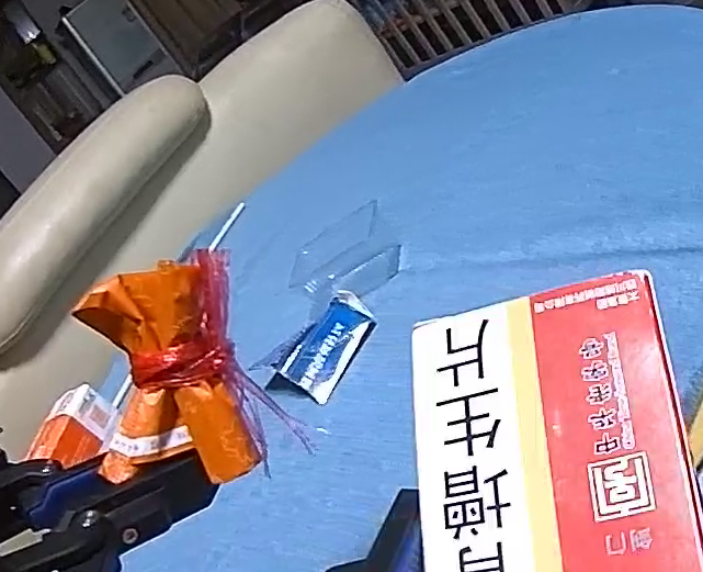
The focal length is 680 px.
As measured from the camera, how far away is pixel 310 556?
1.148 feet

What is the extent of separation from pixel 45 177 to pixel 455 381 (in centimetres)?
97.5

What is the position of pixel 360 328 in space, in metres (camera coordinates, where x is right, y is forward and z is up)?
(0.006, 0.470, -0.030)

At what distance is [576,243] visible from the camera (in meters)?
0.39

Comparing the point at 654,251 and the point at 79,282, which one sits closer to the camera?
the point at 654,251

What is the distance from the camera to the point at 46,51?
4.24 m

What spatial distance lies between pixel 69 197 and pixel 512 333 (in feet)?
2.98

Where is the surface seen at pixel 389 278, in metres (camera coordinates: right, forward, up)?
(0.029, 0.514, 0.006)

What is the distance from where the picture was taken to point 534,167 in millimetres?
491

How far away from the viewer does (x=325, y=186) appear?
79.9cm

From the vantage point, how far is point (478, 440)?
0.11 metres

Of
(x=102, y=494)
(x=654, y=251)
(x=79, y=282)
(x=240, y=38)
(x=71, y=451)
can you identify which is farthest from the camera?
(x=240, y=38)

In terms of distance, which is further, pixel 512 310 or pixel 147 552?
pixel 147 552

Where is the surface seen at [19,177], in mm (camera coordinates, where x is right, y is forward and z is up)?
(-2317, 4162, 733)

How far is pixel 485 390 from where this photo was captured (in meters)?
0.11

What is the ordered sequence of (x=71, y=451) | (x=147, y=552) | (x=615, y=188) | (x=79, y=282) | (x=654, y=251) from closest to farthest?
(x=654, y=251)
(x=615, y=188)
(x=147, y=552)
(x=71, y=451)
(x=79, y=282)

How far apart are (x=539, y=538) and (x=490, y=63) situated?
0.74m

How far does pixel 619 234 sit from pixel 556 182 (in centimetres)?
10.1

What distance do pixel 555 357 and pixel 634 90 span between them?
453 mm

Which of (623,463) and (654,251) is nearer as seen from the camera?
(623,463)

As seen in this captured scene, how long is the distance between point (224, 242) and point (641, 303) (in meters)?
0.85

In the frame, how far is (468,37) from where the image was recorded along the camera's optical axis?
2417 millimetres

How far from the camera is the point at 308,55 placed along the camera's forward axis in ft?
3.71
